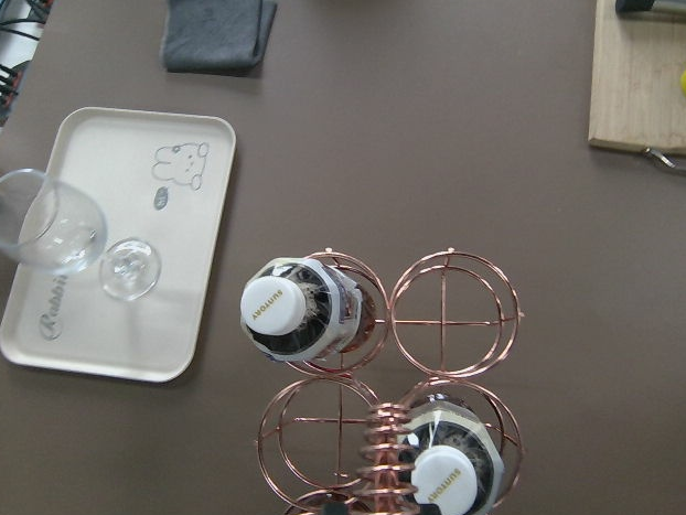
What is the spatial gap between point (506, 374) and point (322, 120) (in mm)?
357

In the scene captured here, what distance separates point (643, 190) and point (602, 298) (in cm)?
13.7

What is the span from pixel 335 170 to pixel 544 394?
33.2 cm

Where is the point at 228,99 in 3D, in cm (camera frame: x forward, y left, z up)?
(63.2, 14.0, 19.4)

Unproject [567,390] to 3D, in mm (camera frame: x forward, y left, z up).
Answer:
(524, -230, -137)

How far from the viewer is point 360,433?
20.67 inches

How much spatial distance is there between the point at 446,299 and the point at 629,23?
0.408m

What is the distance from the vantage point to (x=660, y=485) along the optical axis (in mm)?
496

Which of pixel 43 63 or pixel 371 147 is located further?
pixel 43 63

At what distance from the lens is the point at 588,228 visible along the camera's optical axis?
566mm

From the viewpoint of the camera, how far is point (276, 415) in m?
0.534

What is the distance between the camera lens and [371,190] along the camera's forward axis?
0.592 m

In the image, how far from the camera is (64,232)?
41.6 centimetres

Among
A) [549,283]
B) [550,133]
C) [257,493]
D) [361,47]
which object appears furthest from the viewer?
[361,47]

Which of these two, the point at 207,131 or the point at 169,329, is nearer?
the point at 169,329

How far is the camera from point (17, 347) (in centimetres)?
56.3

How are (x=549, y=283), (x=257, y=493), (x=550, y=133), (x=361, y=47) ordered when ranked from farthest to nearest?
(x=361, y=47), (x=550, y=133), (x=549, y=283), (x=257, y=493)

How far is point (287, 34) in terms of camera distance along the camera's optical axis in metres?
0.652

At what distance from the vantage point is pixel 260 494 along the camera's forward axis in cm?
51.4

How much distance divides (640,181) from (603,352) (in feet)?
0.659

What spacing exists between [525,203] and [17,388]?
59.5 cm

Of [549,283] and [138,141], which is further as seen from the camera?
[138,141]

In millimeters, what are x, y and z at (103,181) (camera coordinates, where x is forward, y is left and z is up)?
(613, 286, 91)
